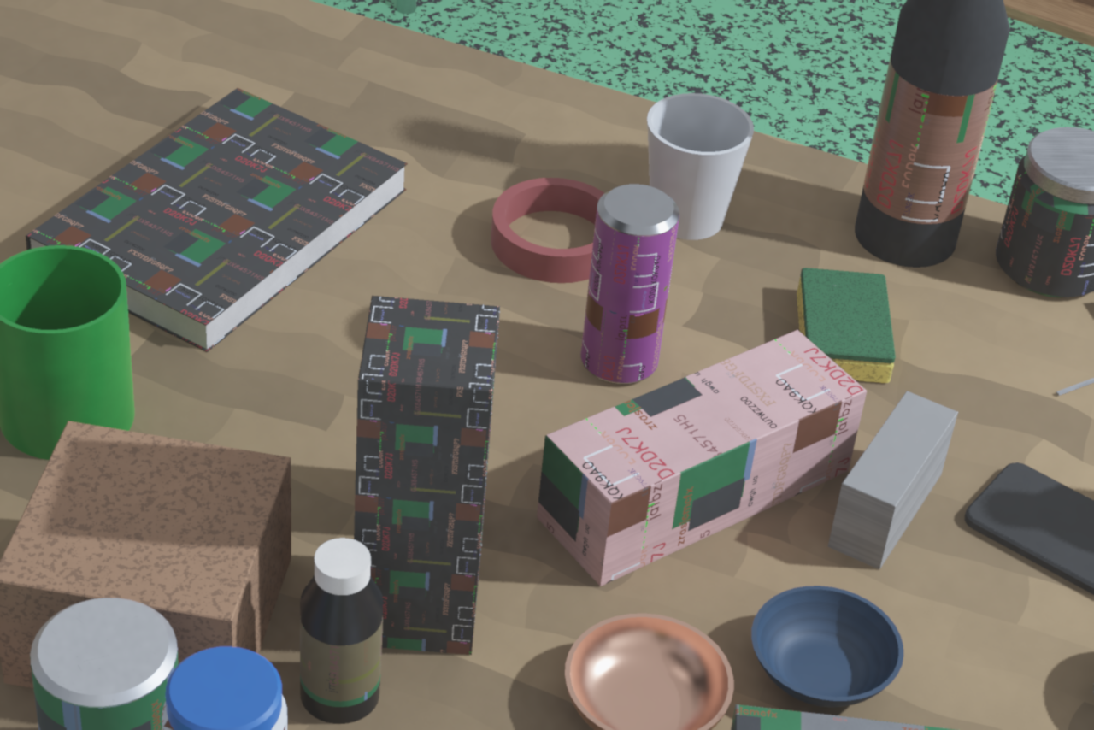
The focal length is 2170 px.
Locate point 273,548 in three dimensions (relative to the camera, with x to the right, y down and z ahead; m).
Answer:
(-0.158, 0.106, 1.256)

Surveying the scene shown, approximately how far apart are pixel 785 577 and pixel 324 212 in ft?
1.44

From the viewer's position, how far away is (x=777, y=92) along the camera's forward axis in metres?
3.00

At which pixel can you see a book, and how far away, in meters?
[226,214], 1.533 meters

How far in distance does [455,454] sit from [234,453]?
0.536 ft

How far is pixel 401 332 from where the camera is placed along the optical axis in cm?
116.6

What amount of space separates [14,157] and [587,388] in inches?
18.75

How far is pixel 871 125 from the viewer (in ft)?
9.71

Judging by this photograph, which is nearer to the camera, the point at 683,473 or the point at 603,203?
the point at 683,473

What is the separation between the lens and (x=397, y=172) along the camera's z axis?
158.7 centimetres

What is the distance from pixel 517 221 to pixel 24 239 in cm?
35.3

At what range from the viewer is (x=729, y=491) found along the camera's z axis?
1.34 meters

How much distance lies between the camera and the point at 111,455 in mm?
1254

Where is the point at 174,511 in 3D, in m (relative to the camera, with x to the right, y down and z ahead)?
(-0.210, 0.083, 1.223)

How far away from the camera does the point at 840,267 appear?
158.0cm

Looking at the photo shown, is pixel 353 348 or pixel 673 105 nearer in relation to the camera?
pixel 353 348

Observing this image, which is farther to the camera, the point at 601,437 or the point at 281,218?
the point at 281,218

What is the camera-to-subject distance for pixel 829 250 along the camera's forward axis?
5.232ft
